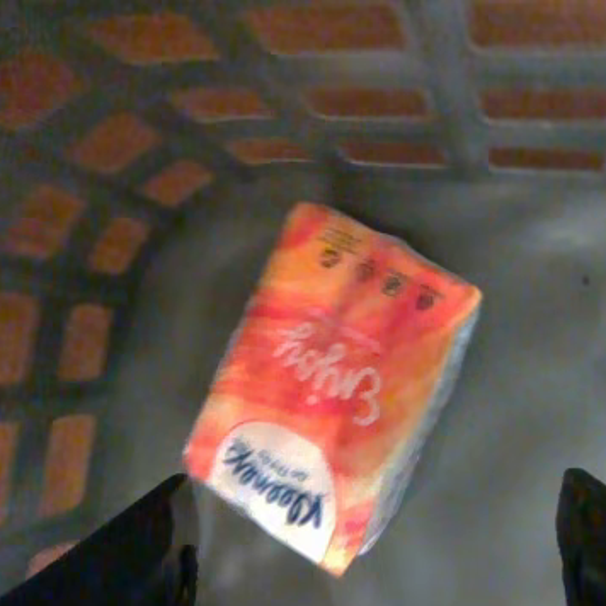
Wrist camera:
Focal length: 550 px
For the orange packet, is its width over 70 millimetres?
Nope.
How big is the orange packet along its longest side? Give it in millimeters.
77
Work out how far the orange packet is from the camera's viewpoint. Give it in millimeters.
129
